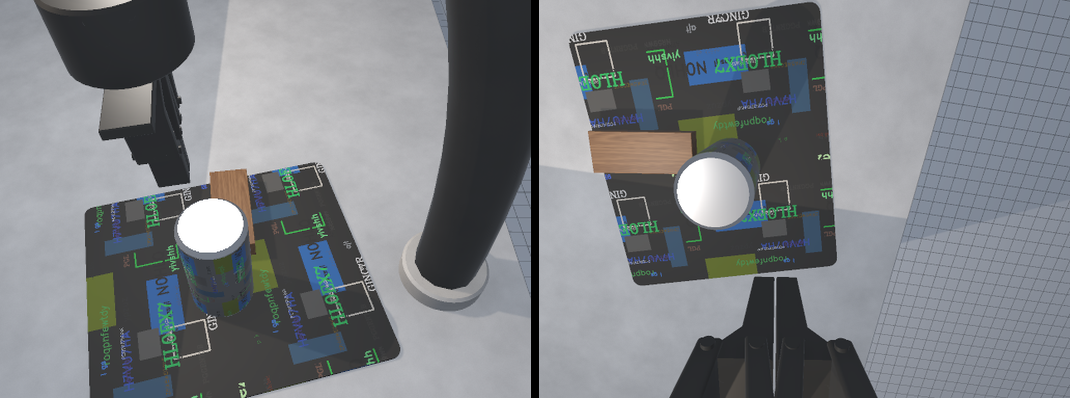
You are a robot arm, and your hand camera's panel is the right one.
<question>I'm checking: the can at (718, 184) further than 50cm from the camera?
Options: No | Yes</question>
<answer>No</answer>
<question>Depth difference? the spot at (1008, 313) vs. the block at (641, 150).
Options: 129cm | 260cm</question>
<answer>129cm</answer>
<question>From where this photo was taken, how far away is the spot at (1061, 349)?
Options: 48cm | 91cm | 171cm | 25cm</question>
<answer>171cm</answer>
<question>What's the depth of the spot at (558, 44) in this frame?
Options: 31cm | 53cm | 19cm</question>
<answer>31cm</answer>
<question>Depth check: which is nearer the camera, the spot at (966, 109) or the spot at (724, 267)?
Options: the spot at (724, 267) | the spot at (966, 109)</question>
<answer>the spot at (724, 267)</answer>
<question>From where this photo was taken, how far away is the spot at (1040, 193)?
Options: 81cm | 44cm | 146cm | 264cm</question>
<answer>146cm</answer>
<question>What depth does the camera see the spot at (729, 226) at?
Options: 8cm | 18cm | 12cm | 26cm</question>
<answer>26cm</answer>
